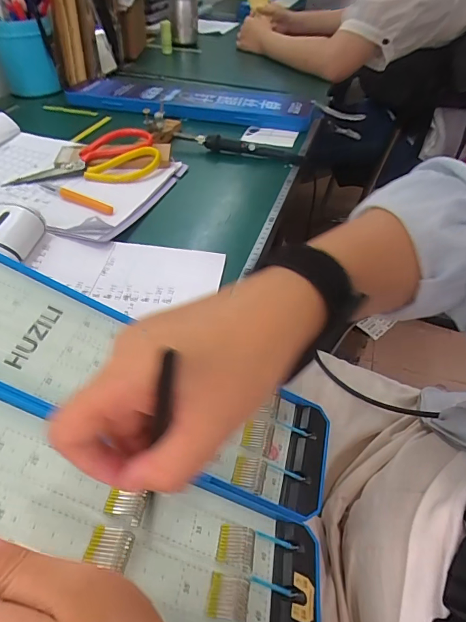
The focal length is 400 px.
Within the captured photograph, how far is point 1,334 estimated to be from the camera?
10.21 inches

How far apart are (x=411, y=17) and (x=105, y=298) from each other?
2.894ft

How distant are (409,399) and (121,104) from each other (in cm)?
69.0

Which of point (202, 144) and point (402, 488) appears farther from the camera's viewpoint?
point (202, 144)

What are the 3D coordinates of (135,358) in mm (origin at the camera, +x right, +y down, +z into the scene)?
(-39, 19, 159)

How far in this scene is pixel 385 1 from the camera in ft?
2.659

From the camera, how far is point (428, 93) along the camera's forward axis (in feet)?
3.528

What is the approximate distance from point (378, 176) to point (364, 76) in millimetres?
249

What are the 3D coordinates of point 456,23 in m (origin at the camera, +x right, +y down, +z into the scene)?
(0.463, -0.597, 0.841)

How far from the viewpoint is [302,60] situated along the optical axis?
95.2cm

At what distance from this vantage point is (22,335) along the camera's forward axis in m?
0.264

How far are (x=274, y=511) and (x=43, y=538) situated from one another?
139mm

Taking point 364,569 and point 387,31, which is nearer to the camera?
point 364,569

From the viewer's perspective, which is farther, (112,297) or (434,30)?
(434,30)

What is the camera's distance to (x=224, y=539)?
0.766ft

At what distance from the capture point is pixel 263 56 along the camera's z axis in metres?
1.131

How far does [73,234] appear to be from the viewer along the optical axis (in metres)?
0.417

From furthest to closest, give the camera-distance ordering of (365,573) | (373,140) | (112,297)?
(373,140) → (112,297) → (365,573)

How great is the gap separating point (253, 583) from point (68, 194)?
457 millimetres

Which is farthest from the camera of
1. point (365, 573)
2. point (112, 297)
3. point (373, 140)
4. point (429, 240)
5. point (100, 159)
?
point (373, 140)

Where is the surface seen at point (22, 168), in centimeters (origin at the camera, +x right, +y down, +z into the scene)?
(-30.1, -20.3, 56.0)

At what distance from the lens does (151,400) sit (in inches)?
6.16

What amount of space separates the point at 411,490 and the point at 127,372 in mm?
215
